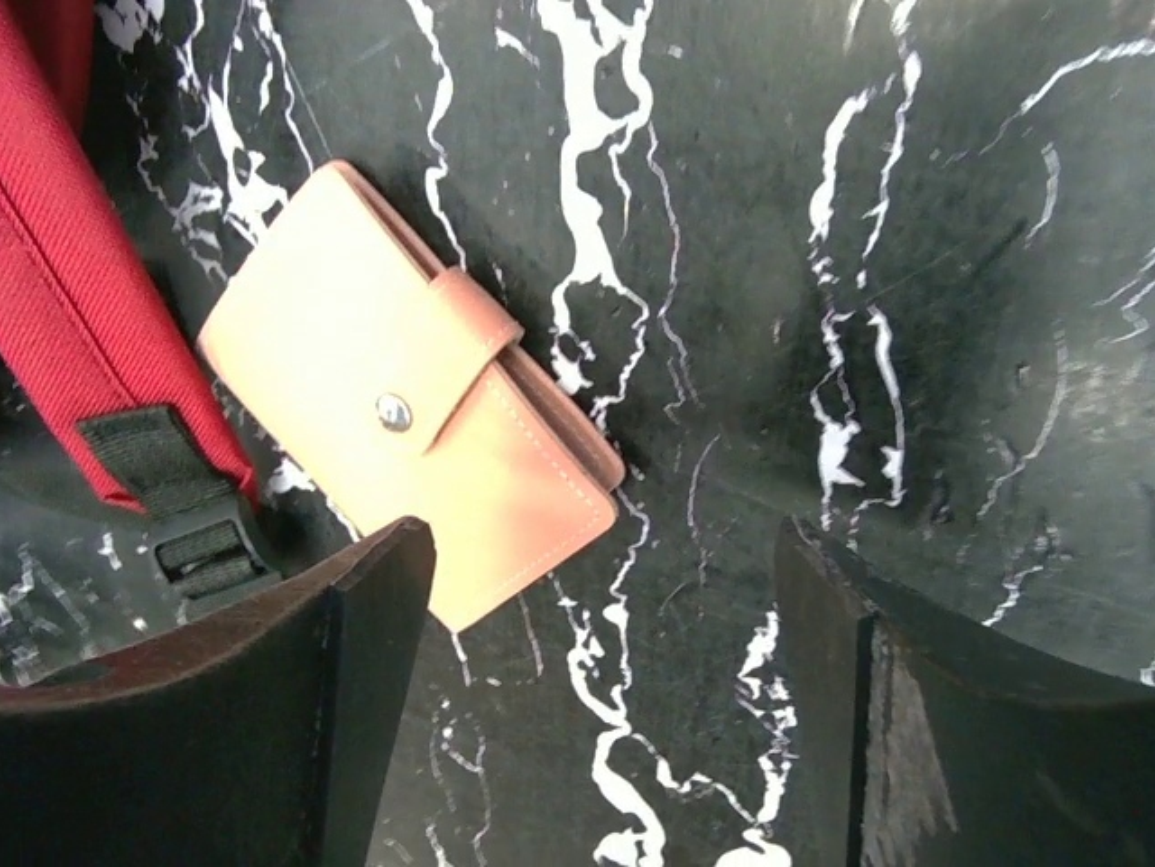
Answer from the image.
the tan wallet near 360,338 real-world length = 104 millimeters
depth to the tan wallet near 360,338 = 182 millimeters
